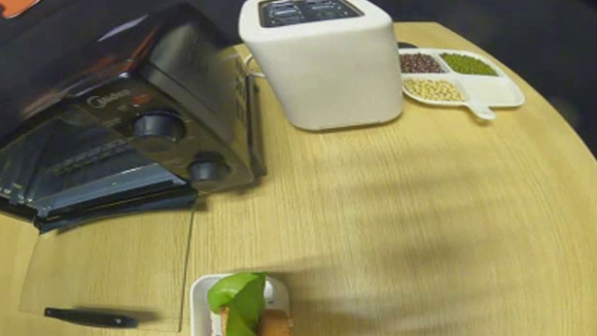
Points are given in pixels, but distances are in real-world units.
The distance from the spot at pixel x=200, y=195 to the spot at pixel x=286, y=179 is 100mm.
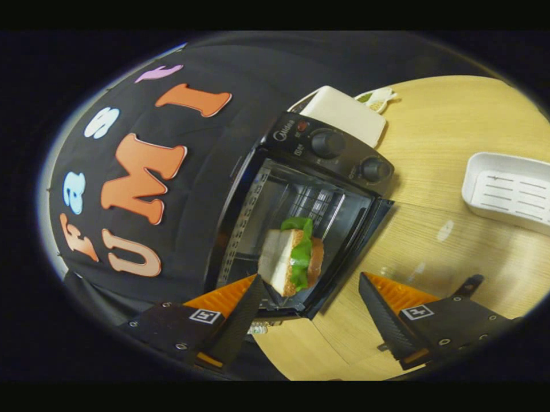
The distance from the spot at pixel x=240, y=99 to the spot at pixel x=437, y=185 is 653mm.
